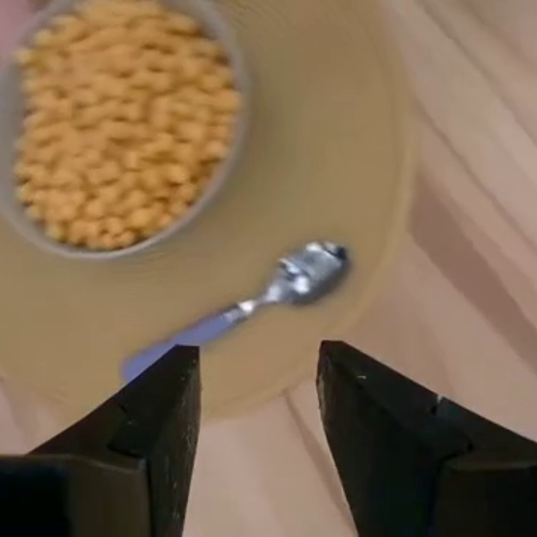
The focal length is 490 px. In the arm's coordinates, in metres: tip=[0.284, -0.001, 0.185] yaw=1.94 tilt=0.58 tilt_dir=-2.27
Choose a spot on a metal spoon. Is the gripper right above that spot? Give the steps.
Metal spoon: at (313, 267)
Going straight down, the gripper lands at: (333, 345)
Gap right in the image ≈ -0.008 m
Gap up in the image ≈ 0.045 m
Image right, in the arm's axes = (cos(yaw), sin(yaw)) = (cos(1.94), sin(1.94)) = (-0.361, 0.933)
Image up, in the arm's axes = (-sin(yaw), cos(yaw)) = (-0.933, -0.361)
Move = gap right × image right + gap up × image up = -0.008 × (-0.361, 0.933) + 0.045 × (-0.933, -0.361) = (-0.039, -0.024) m
New position = tip + move = (0.284, -0.001) + (-0.039, -0.024) = (0.245, -0.025) m
Distance to move = √((-0.039)² + (-0.024)²) = 0.046 m
Lined up (within 0.02 m)? 0.046 ≥ 0.02, so no
